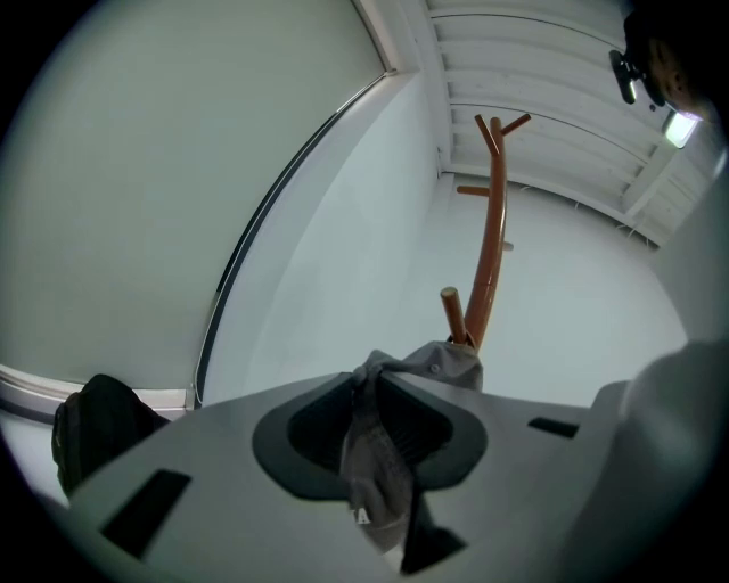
Q1. Estimate the camera's range to pixel (407,281). Report lengths in cm.
A1. 115.1 centimeters

Q2. Estimate the camera's range to pixel (385,245). Report lengths in cm.
A2. 74.8 centimeters

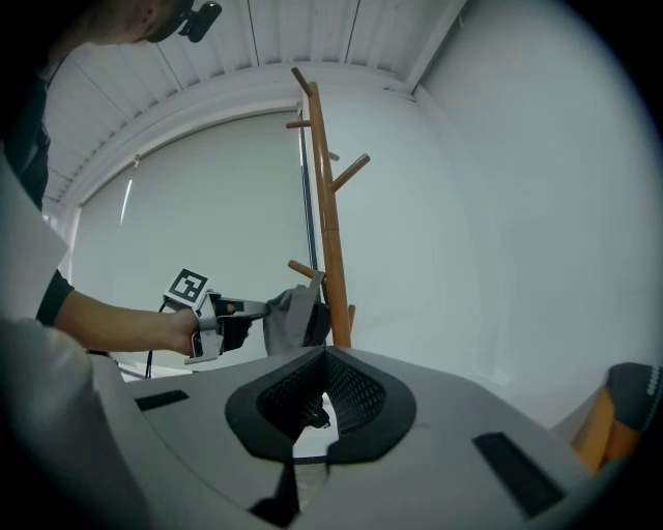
Q3. Estimate the camera's range to pixel (420,326). Report lengths in cm.
A3. 68.8 centimeters

Q4. Estimate the camera's range to pixel (414,348). Report lengths in cm.
A4. 68.2 centimeters

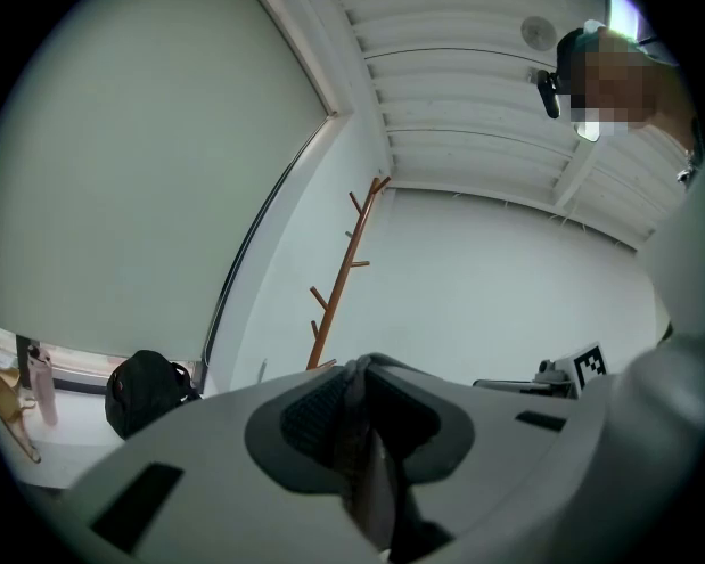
Q5. Estimate the camera's range to pixel (441,324). Report lengths in cm.
A5. 121.0 centimeters

Q6. Estimate the camera's range to pixel (292,173). Report lengths in cm.
A6. 85.2 centimeters

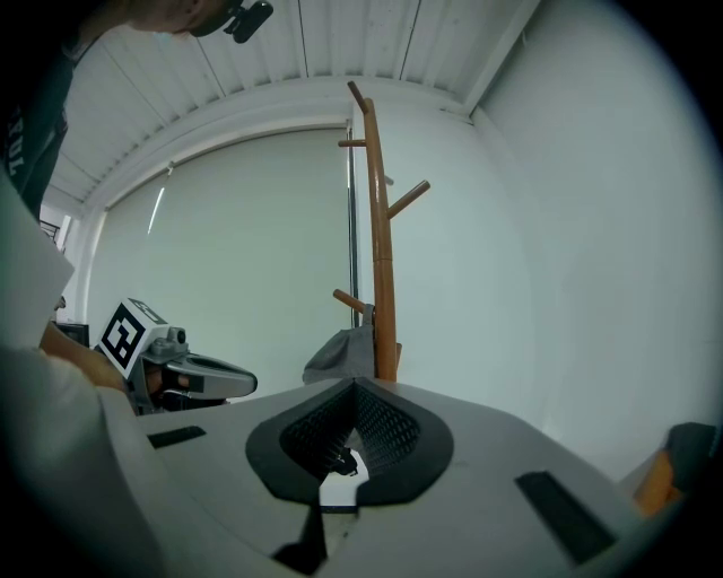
Q7. Estimate the camera's range to pixel (470,280). Report lengths in cm.
A7. 68.3 centimeters

Q8. Estimate the camera's range to pixel (393,324). Report lengths in cm.
A8. 24.3 centimeters

